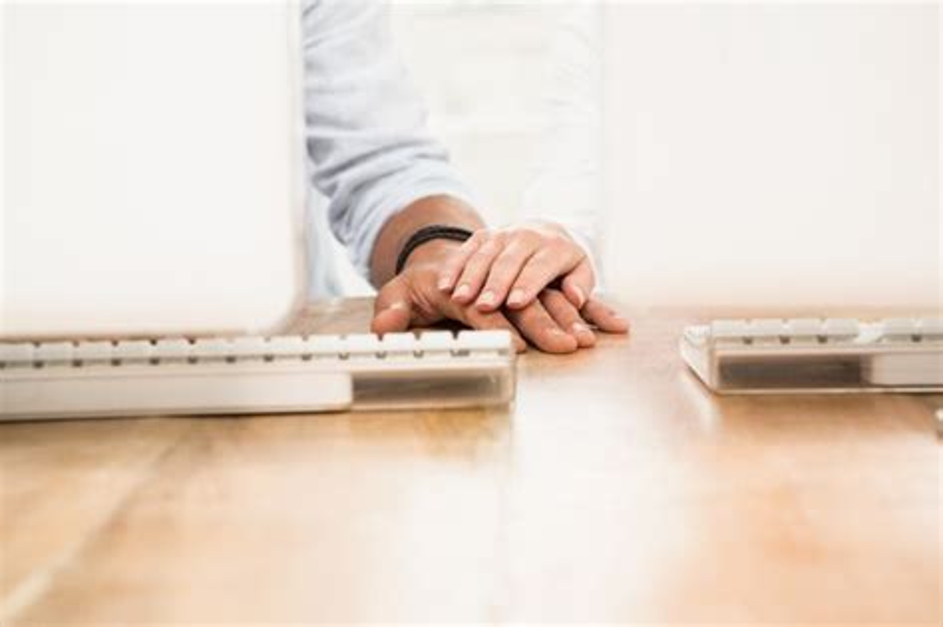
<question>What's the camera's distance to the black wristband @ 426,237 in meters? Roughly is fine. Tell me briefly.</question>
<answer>1.3 m, roughly.</answer>
